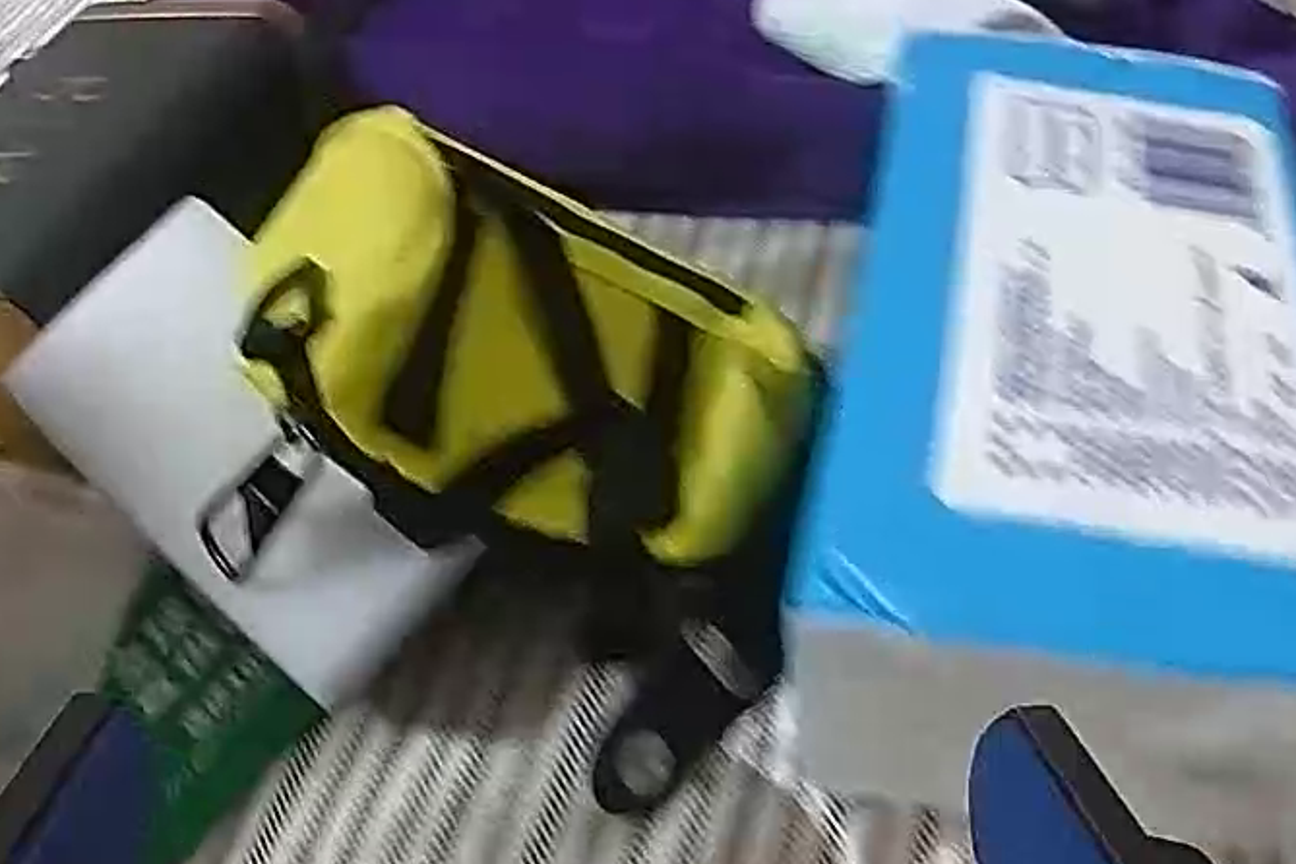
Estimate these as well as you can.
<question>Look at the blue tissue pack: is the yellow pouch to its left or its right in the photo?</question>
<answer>left</answer>
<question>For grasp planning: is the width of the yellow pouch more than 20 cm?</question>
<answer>no</answer>
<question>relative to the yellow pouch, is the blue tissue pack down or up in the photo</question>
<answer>down</answer>
